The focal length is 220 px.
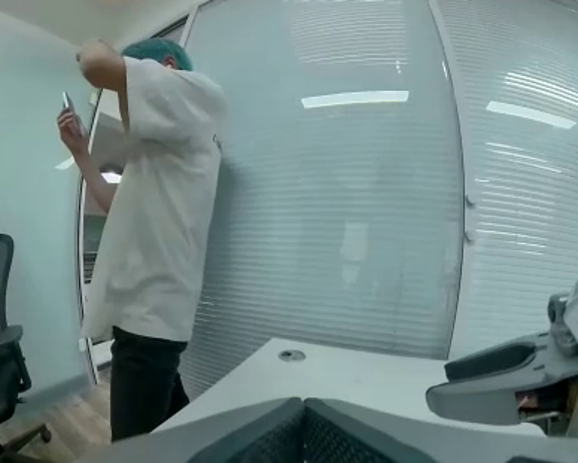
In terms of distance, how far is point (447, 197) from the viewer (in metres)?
0.53

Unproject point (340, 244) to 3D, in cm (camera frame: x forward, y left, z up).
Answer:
(61.2, -14.2, -3.5)

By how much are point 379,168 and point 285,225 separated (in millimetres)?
310

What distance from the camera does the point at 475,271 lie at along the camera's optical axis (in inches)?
18.38

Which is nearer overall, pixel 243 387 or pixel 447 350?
pixel 243 387

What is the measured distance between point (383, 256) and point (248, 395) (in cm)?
46.6

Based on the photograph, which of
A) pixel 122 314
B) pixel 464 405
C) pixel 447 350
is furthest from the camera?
pixel 447 350

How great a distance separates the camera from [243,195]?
73.6 centimetres

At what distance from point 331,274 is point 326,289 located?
0.146 ft

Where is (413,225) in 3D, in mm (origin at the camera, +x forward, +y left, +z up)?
(551, -326, 26)

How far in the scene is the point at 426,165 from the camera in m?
0.56

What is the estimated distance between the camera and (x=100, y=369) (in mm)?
1204

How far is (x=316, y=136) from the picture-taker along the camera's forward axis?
67.3 centimetres

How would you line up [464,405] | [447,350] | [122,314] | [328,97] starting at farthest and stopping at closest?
1. [328,97]
2. [447,350]
3. [122,314]
4. [464,405]

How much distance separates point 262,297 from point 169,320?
0.30 m

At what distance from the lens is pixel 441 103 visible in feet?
1.82

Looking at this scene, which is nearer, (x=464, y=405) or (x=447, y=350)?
(x=464, y=405)

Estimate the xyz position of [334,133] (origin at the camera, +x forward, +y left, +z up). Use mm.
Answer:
(655, -130, 294)

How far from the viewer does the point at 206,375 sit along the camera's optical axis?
72.1 cm

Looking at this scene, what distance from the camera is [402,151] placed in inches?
22.92

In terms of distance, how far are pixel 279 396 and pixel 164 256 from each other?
36.7cm

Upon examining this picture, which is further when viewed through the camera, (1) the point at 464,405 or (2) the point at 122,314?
(2) the point at 122,314

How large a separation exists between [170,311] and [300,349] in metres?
0.32
